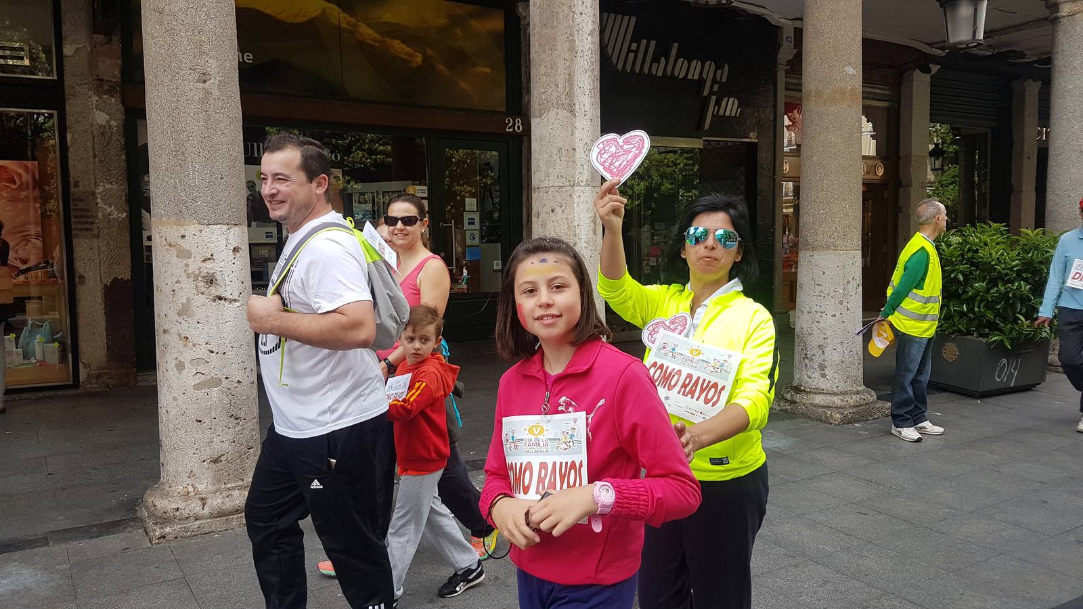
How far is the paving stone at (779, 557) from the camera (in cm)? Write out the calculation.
Endpoints: (754, 545), (799, 563)
Physical size ≈ 26.9 cm
Apparent size = √((799 - 754)² + (563 - 545)²) = 48 px
Focal length ≈ 770 px
Depth = focal length × physical size / apparent size = 770 × 26.9 / 48 = 431.5 cm
